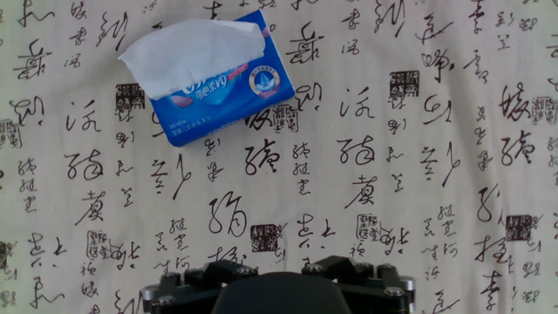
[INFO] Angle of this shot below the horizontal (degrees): 89°
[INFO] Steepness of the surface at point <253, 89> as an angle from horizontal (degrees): 7°
